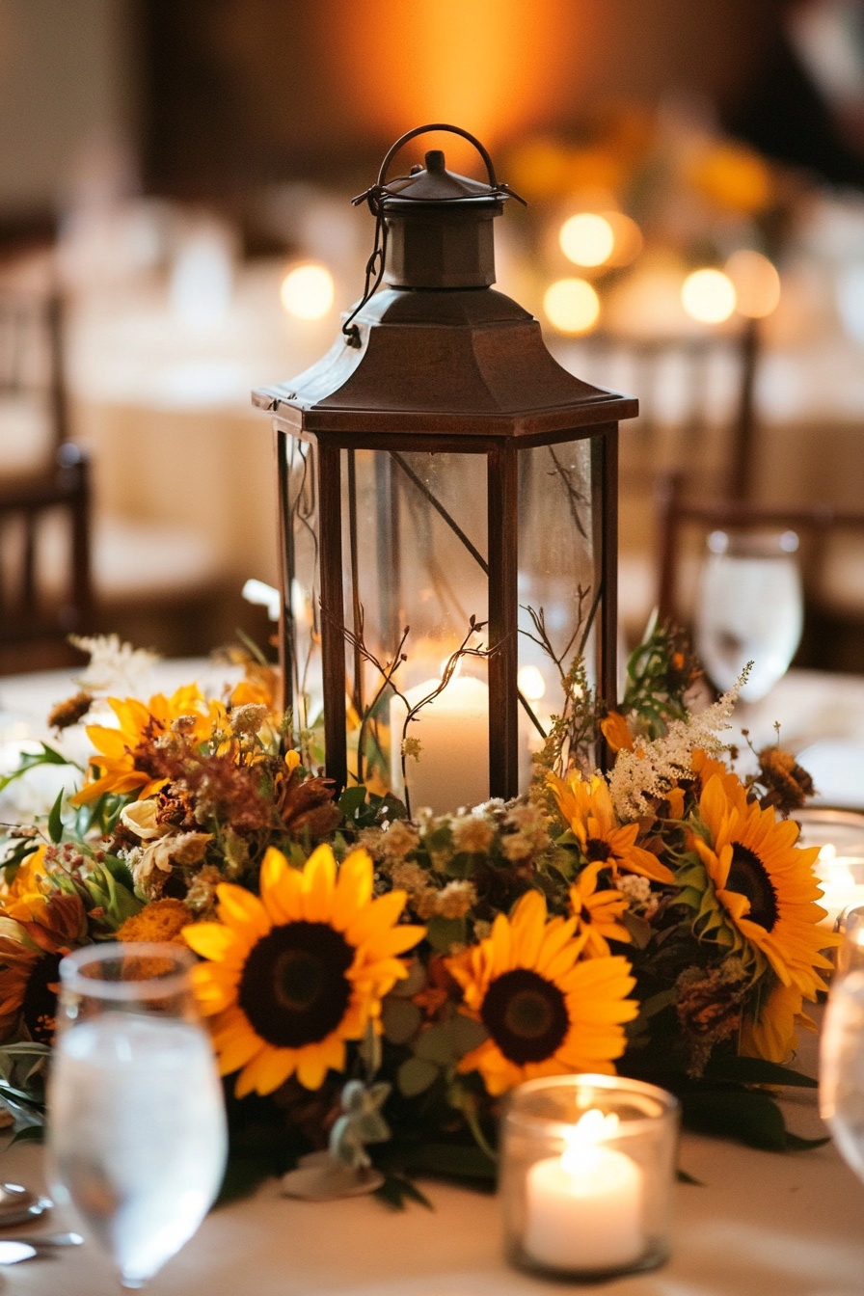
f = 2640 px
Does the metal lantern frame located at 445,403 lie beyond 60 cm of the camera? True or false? True.
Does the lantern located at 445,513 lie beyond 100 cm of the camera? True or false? True.
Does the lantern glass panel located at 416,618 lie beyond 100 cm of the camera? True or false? True.
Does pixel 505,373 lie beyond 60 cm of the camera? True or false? True.
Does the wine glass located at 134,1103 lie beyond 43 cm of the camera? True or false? True.
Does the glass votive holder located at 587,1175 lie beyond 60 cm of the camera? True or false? True.
